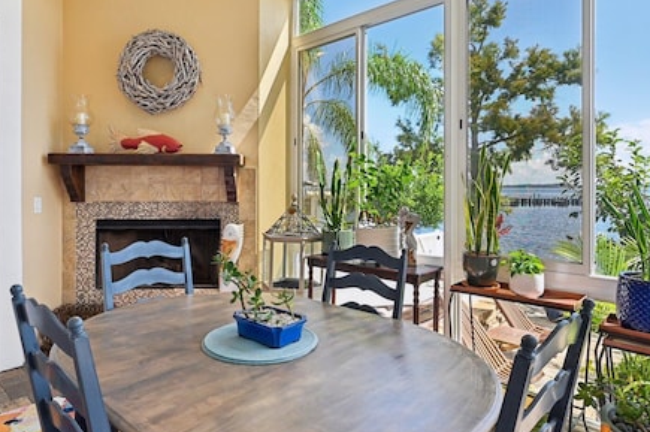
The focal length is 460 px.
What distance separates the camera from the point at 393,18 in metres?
3.23

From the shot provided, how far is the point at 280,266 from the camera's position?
3977 mm

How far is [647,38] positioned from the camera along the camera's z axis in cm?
221

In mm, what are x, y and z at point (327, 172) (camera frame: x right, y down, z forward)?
(18, -361, 3776)

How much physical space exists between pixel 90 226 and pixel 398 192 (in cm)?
250

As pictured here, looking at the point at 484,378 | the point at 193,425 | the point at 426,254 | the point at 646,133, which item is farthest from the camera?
the point at 426,254

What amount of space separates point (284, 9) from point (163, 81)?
1.22 meters

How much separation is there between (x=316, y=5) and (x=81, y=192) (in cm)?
248

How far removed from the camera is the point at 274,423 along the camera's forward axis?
97cm

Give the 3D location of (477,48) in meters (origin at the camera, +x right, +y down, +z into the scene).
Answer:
(0.92, -1.02, 2.80)

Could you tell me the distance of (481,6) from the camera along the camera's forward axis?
9.08ft

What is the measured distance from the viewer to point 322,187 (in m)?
3.45

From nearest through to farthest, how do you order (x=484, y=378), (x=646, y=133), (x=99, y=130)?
(x=484, y=378) < (x=646, y=133) < (x=99, y=130)

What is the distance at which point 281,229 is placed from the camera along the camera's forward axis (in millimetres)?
3484

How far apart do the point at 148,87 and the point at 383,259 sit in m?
2.62

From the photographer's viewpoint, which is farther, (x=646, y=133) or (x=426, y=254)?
(x=426, y=254)

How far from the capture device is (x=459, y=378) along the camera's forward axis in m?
1.20

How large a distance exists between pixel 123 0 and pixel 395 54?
7.37 ft

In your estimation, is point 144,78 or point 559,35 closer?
point 559,35

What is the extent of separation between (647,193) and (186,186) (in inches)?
120

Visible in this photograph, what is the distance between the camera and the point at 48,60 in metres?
3.38

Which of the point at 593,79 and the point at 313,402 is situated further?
the point at 593,79

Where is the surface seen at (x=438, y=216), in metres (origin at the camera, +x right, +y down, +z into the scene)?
(0.72, -0.01, 3.00)
